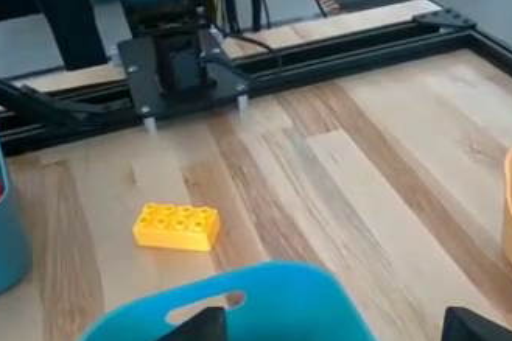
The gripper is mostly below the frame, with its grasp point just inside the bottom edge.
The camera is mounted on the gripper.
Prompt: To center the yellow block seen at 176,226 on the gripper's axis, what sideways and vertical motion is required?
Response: 102 millimeters left, 72 millimeters down.

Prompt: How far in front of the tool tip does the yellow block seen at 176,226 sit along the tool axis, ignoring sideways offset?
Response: 290 millimeters.

